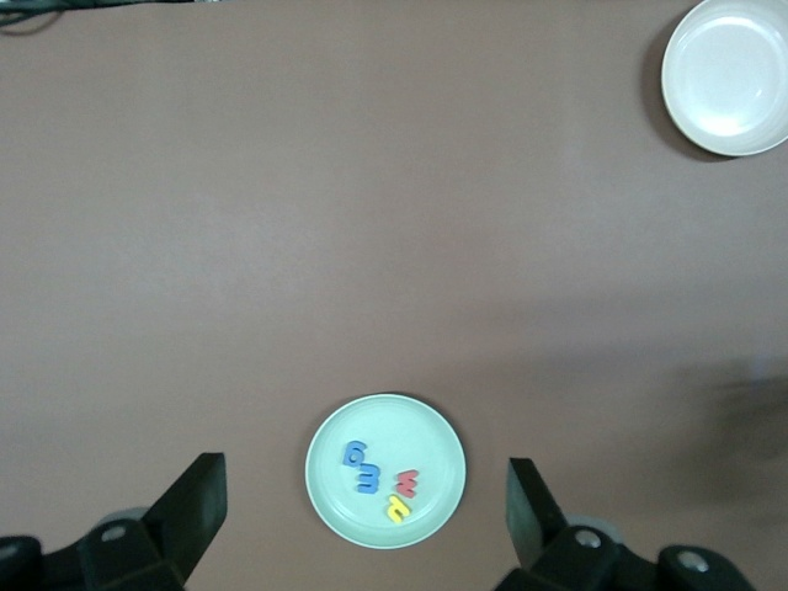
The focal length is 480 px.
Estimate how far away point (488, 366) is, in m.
0.617
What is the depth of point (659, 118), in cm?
60.8
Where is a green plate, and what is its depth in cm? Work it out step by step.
Pixel: (425, 431)
Edges: (304, 472), (466, 472)
Apparent size = 466 - 304 = 162 px
Actual size ≈ 20.2 cm
Depth = focal length · actual size / apparent size = 480 · 20.2 / 162 = 59.9 cm
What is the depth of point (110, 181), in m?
0.591
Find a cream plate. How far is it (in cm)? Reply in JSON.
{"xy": [728, 75], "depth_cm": 60.3}
